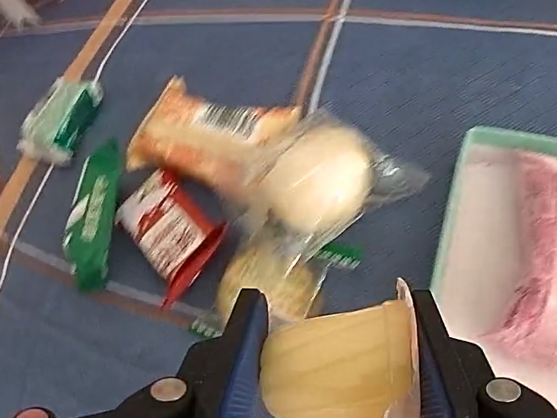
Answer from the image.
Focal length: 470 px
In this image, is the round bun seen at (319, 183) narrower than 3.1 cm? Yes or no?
No
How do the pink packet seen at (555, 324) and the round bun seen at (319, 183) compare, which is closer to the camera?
Should be the pink packet.
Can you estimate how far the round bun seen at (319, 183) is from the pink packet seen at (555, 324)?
Somewhere around 12.7 cm.
